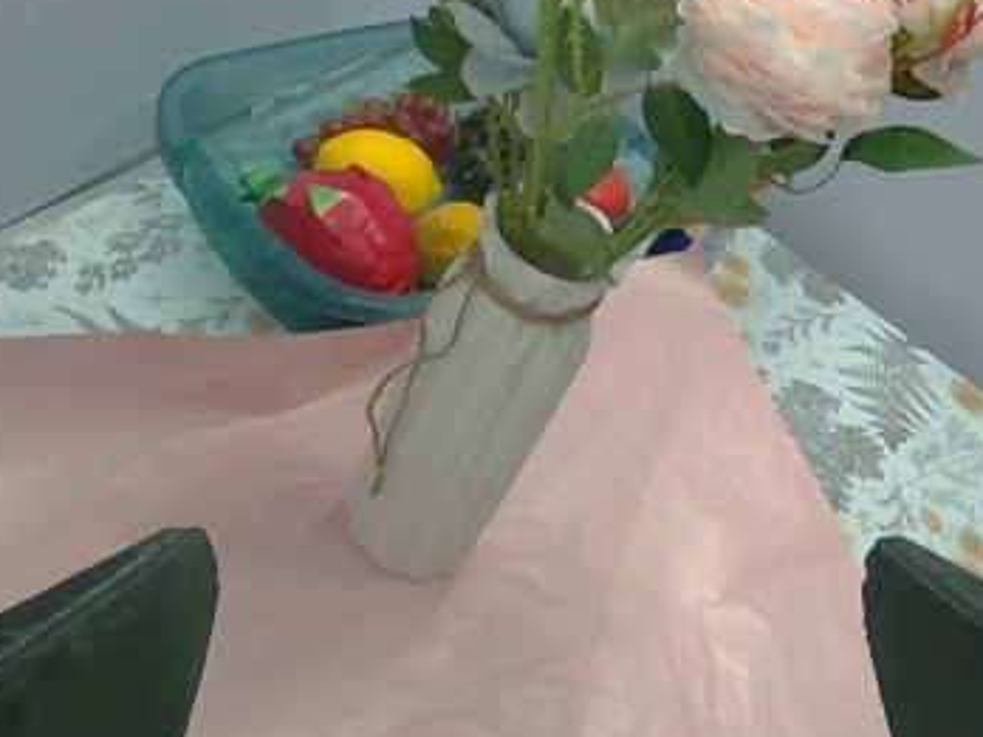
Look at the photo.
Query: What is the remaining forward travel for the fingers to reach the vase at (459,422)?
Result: 26.6 centimetres
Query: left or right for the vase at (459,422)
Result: left
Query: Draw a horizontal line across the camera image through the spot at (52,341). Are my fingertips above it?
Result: no
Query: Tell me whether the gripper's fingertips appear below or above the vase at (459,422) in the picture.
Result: below
